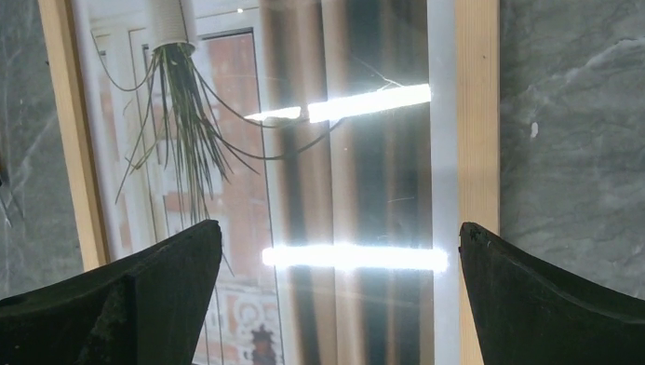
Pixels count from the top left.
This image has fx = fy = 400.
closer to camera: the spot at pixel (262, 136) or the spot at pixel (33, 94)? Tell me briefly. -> Looks like the spot at pixel (262, 136).
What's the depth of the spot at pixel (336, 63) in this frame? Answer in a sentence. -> I'd say 24.6cm.
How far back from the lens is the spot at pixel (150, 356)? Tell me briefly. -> Somewhere near 10.1cm.
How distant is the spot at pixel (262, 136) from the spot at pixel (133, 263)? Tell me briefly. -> Roughly 18.5cm.
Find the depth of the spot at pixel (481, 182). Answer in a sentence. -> Its depth is about 20.2cm.
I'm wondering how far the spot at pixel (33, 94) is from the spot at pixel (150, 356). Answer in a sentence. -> It's about 38.2cm.
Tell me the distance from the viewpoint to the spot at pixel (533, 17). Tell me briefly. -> Somewhere near 19.5cm.
